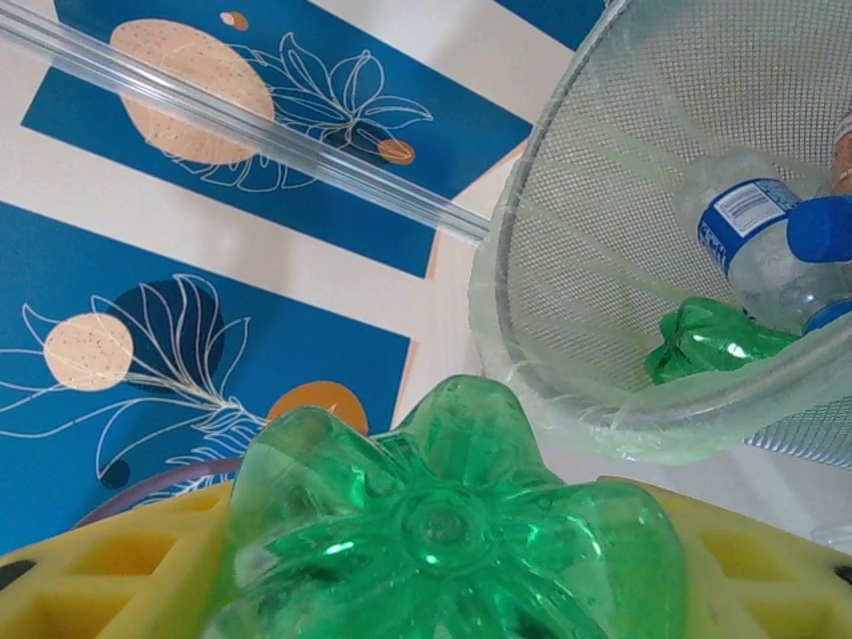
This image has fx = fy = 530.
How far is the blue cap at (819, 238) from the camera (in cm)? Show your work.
Physical size ≈ 2.8 cm
Edge pixels: (819, 199), (819, 261)
Size in pixels = 261 - 199 = 62 px
Depth = focal length · physical size / size in pixels = 530 · 2.8 / 62 = 23.9 cm
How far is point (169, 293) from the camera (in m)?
0.731
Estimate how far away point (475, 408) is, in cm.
8.5
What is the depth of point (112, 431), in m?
0.670
